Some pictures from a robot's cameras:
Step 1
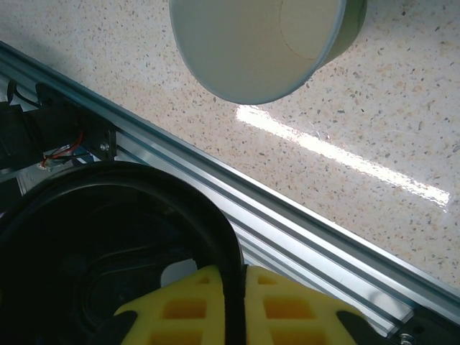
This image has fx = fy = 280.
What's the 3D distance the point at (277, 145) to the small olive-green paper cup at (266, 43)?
They're about 9.3 cm apart.
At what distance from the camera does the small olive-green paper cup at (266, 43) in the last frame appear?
Approximately 20.3 cm.
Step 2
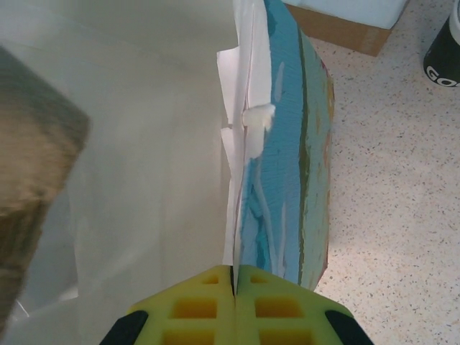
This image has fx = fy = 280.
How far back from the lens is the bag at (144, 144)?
About 36.6 cm.
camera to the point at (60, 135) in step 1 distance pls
Approximately 41.5 cm.
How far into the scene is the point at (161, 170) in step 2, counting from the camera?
Somewhere near 37.9 cm.
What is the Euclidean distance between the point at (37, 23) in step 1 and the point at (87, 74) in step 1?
Estimated: 12.4 cm.
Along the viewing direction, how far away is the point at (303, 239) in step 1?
Somewhere near 29.1 cm.
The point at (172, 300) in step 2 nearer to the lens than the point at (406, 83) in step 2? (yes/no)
yes
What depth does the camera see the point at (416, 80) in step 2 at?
I'd say 37.0 cm.
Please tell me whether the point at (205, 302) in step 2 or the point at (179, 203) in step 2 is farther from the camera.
I'd go with the point at (179, 203) in step 2.
